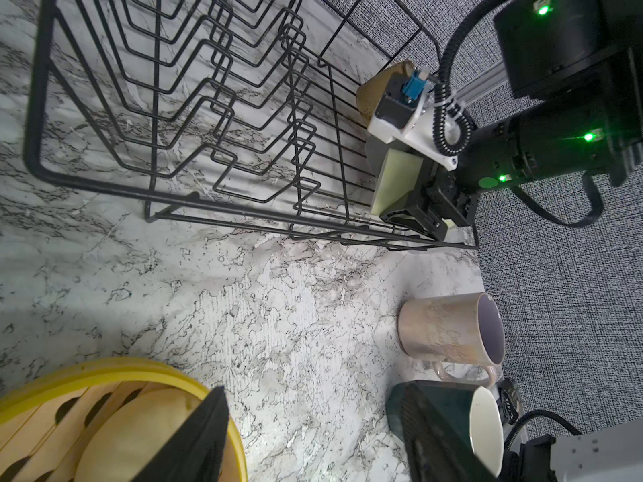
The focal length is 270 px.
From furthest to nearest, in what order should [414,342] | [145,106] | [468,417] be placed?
[414,342] → [468,417] → [145,106]

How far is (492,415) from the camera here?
319mm

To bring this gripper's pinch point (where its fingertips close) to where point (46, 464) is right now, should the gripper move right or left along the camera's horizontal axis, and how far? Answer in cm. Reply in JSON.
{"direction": "left", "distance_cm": 14.7}

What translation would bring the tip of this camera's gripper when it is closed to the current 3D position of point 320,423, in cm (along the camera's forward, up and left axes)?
(19.4, -13.2, -0.2)

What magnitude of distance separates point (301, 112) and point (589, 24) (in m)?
0.285

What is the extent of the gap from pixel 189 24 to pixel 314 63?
0.193 meters

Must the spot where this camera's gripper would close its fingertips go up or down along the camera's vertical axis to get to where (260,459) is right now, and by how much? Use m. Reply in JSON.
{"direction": "down", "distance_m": 0.133}

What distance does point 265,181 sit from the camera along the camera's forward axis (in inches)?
12.33

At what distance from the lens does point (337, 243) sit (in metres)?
0.369

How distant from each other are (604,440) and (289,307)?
0.400 m

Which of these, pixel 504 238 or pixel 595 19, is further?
pixel 504 238

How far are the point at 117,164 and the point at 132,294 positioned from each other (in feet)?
0.333

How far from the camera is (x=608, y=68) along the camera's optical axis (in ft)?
0.601

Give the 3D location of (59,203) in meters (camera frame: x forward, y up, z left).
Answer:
(0.188, 0.025, 0.189)

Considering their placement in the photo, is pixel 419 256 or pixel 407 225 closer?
pixel 407 225

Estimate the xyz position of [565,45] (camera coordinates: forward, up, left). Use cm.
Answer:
(18.4, 11.9, -15.8)

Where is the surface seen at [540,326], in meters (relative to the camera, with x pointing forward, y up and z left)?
(0.652, -0.190, -0.518)

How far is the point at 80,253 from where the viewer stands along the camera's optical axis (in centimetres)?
18.9

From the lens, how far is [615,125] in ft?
0.620

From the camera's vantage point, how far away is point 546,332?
643mm

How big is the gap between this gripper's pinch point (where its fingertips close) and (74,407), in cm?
15.9

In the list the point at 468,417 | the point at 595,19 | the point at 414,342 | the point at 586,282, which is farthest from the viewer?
the point at 586,282

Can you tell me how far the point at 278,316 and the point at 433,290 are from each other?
0.341 meters

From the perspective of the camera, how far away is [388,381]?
37.3 cm

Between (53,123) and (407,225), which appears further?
(407,225)

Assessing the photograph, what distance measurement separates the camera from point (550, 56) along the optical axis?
191 mm

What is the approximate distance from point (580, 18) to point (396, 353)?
1.197 feet
